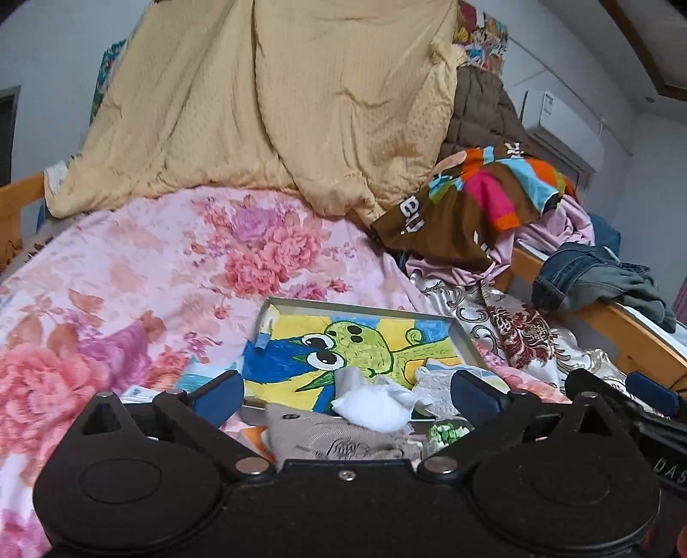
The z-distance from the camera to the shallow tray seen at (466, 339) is 55.0 cm.
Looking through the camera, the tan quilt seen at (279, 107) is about 88.9 cm away.
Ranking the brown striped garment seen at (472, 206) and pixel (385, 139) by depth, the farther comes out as pixel (385, 139).
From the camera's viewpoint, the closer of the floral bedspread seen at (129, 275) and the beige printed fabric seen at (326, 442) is the beige printed fabric.
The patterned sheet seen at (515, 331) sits 52.4 cm from the camera.
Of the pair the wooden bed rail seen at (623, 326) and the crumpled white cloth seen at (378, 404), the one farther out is the wooden bed rail.
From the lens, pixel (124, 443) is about 5.6 cm away.
